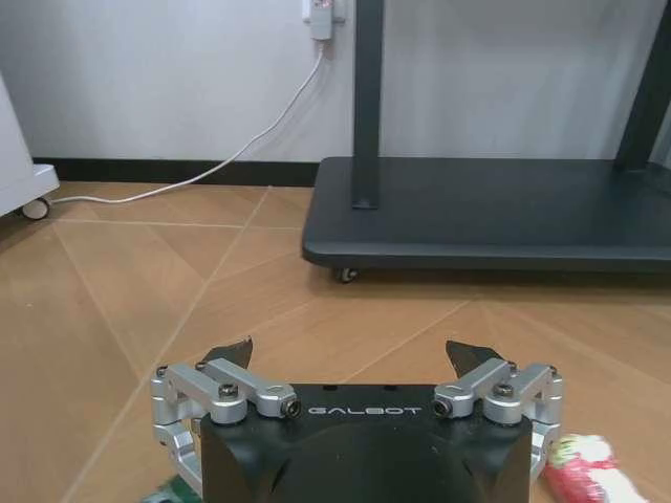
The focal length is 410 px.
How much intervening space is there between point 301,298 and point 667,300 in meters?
0.514

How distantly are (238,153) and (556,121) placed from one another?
0.697 m

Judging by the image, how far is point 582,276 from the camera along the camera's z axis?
625 millimetres

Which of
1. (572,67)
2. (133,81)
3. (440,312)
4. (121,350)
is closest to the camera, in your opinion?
(121,350)

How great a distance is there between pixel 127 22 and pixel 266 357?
2.633ft

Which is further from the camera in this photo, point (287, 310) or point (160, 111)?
point (160, 111)

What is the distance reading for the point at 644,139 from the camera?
762mm

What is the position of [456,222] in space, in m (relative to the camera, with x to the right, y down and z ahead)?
(0.184, -0.048, 0.597)

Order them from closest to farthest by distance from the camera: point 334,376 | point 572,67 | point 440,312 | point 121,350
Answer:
point 334,376
point 121,350
point 440,312
point 572,67

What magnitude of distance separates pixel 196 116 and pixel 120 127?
0.194 m

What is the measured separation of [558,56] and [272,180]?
657 mm

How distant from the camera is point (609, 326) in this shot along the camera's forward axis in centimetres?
52.2

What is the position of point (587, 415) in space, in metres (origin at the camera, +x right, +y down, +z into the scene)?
(0.255, 0.159, 0.403)

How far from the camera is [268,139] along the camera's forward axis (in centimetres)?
94.9

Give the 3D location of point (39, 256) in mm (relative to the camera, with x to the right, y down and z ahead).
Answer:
(-494, 1, 693)

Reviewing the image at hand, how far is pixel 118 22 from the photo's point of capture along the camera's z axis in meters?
0.860

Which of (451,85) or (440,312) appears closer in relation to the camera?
(440,312)

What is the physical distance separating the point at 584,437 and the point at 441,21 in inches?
30.35

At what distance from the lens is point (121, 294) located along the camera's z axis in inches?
23.25

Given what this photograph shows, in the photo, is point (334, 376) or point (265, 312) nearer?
point (334, 376)

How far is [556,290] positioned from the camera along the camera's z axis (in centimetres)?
59.2

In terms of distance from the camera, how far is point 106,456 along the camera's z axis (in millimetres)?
365

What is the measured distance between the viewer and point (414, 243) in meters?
0.541
